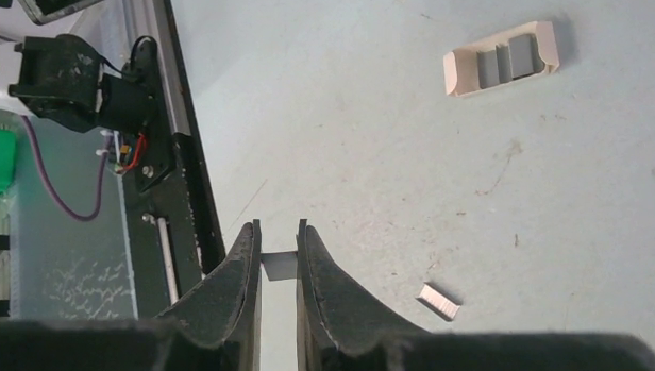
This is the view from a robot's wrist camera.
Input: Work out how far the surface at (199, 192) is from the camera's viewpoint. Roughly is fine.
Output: 49 cm.
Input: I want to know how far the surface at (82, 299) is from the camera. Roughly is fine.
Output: 58 cm.
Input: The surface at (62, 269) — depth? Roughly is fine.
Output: 63 cm.
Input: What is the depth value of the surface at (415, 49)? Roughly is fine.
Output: 35 cm.
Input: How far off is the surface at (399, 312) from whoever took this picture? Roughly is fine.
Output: 32 cm.
